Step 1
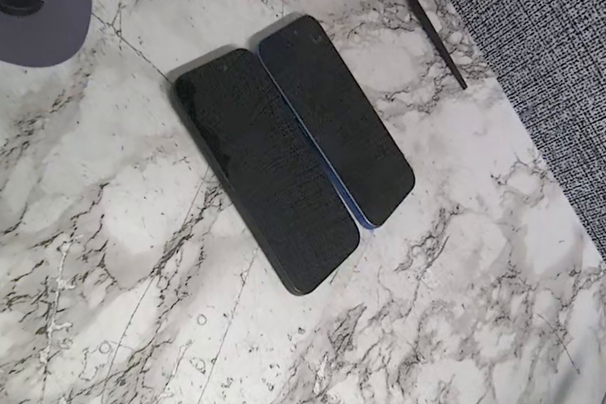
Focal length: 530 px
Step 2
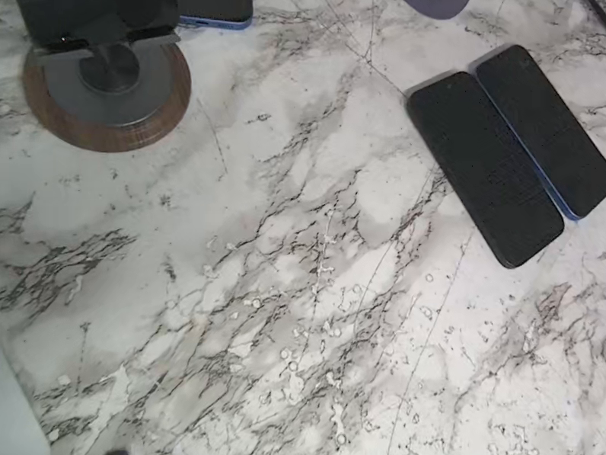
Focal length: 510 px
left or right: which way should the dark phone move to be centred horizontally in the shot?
left
